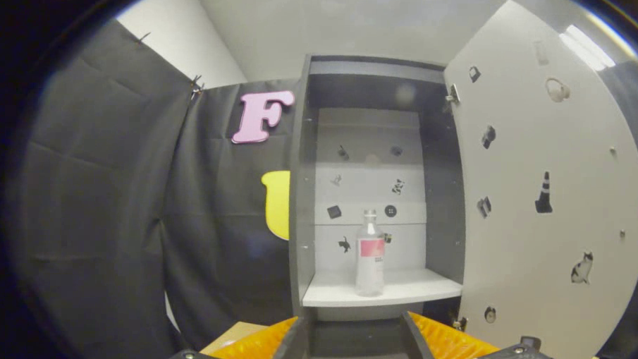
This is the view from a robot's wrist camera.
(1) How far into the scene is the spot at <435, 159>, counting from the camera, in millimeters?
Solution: about 622 mm
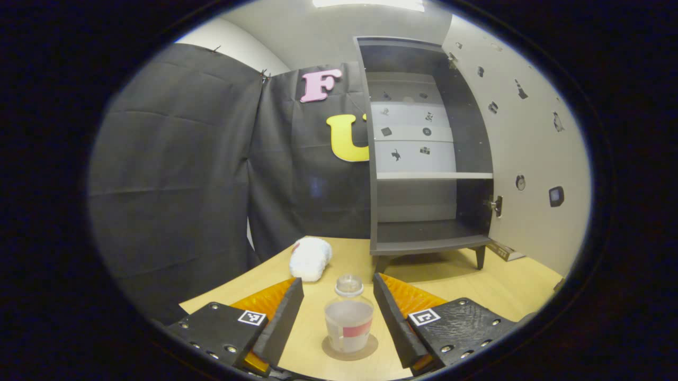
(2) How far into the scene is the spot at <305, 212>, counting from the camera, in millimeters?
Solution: about 969 mm
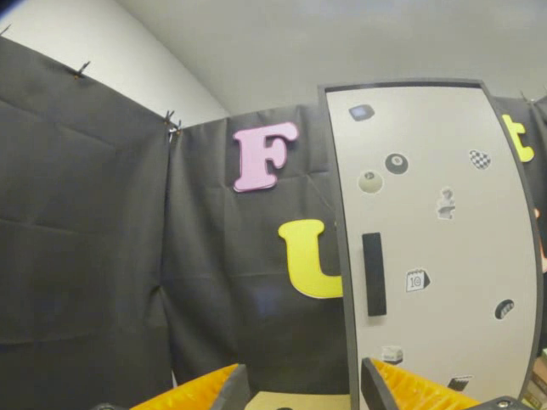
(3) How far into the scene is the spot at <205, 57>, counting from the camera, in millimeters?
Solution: about 2357 mm
